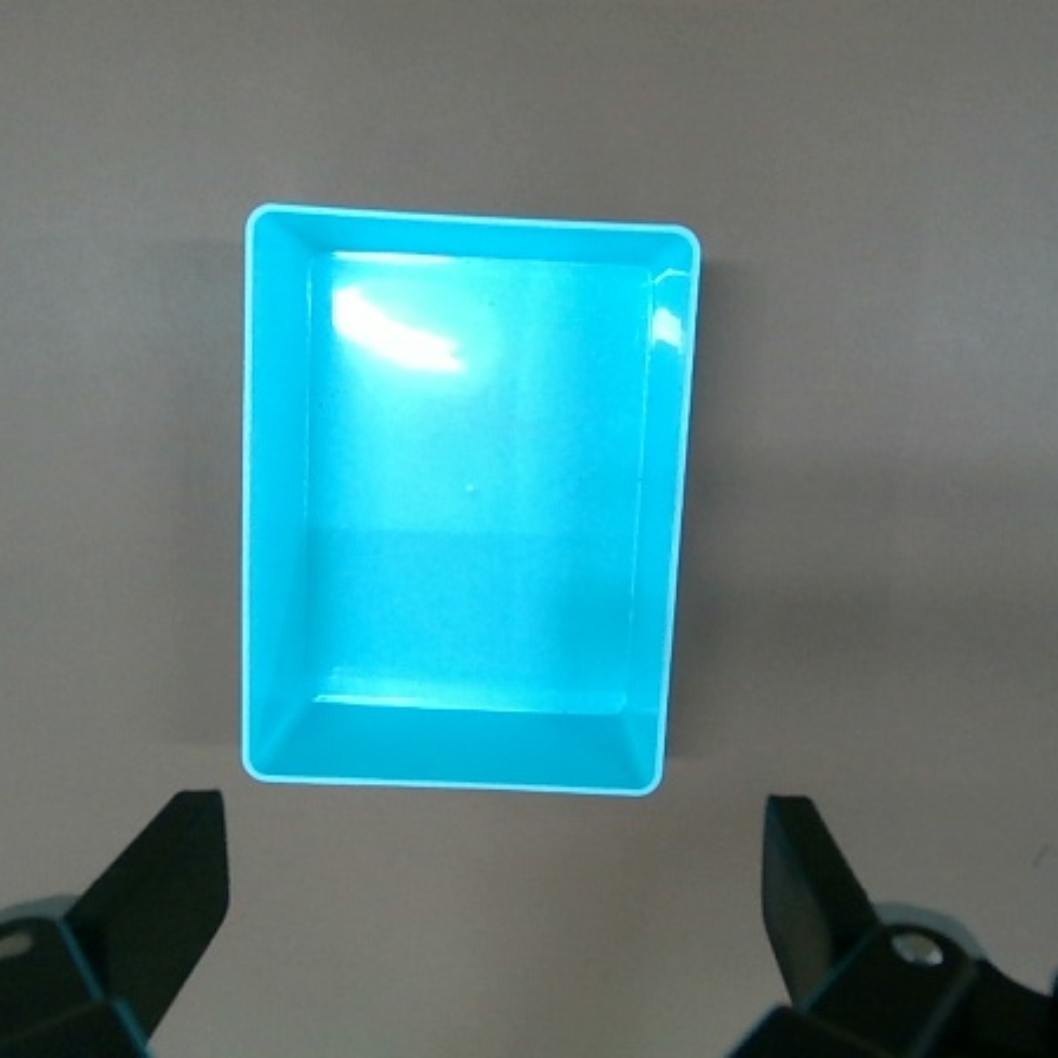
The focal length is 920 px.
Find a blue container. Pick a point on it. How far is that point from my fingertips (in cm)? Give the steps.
Where the fingertips would meet: at (494, 847), depth ≈ 16.4 cm
Blue container: at (467, 385), depth ≈ 59.6 cm
Forward = object depth - fingertip depth = 59.6 - 16.4 = 43.2 cm
Right of the fingertips ≈ -4.4 cm
Down from the fingertips ≈ -13.9 cm
Distance = √(forward² + right² + down²) = √(43.2² + (-4.4)² + (-13.9)²) = 45.6 cm
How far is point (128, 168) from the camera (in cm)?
56.9
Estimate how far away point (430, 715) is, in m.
0.616
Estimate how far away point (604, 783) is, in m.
0.547
